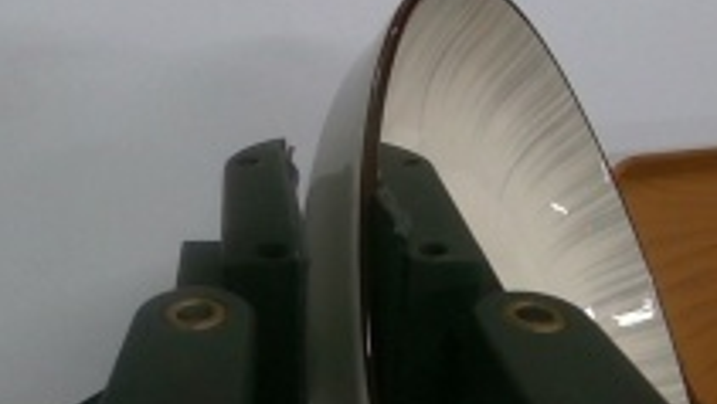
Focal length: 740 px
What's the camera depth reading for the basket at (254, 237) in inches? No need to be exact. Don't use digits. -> No basket in this image.
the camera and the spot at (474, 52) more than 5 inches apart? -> Yep.
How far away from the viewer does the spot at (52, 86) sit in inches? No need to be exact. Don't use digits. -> Eight inches.
